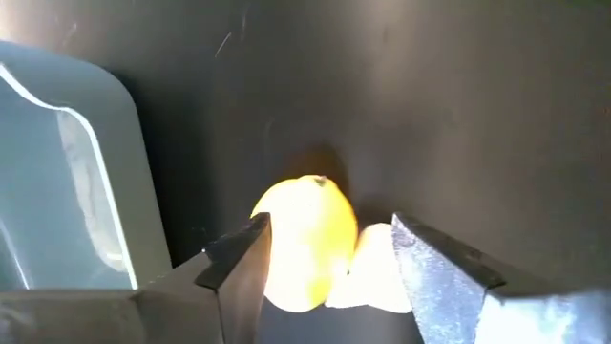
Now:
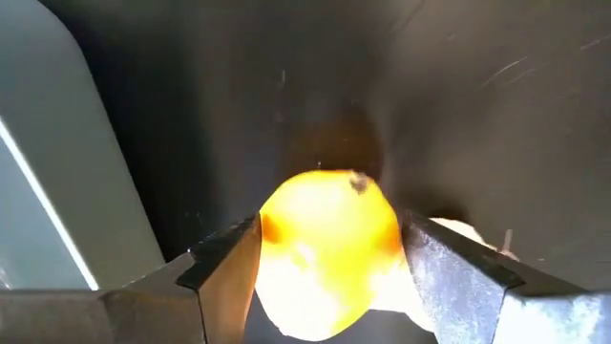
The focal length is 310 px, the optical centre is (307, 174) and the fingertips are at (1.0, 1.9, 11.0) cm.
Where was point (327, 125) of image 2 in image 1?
[302, 154]
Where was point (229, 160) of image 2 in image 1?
[227, 181]
